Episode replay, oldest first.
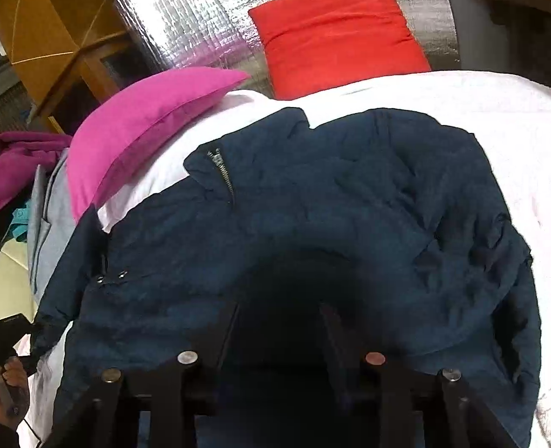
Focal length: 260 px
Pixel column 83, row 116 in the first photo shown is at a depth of 67.8cm.
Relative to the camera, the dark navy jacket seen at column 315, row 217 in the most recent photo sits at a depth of 19.9cm.
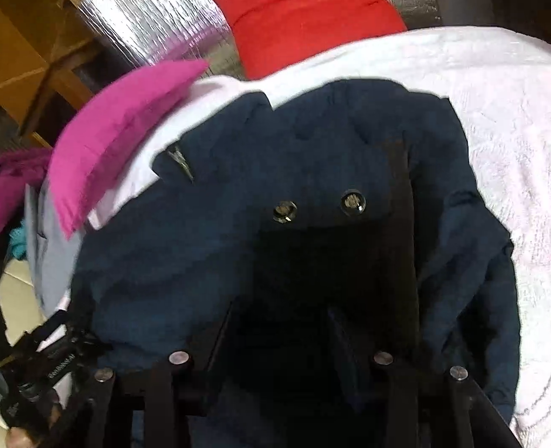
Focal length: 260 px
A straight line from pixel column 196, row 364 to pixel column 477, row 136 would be 25.1cm long.
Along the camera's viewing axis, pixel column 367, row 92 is 20.0cm out.
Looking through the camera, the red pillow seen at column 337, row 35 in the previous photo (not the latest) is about 49.6cm away.
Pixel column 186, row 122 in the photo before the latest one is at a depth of 43.6cm.
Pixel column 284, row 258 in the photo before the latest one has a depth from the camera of 18.6cm.
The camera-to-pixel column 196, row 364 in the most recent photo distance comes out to 7.3cm.
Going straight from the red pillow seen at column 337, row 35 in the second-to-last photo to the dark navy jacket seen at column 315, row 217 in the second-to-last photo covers 55.4cm.
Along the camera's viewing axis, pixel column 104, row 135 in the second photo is 35.5cm out.
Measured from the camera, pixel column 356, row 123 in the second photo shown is 17.8cm away.
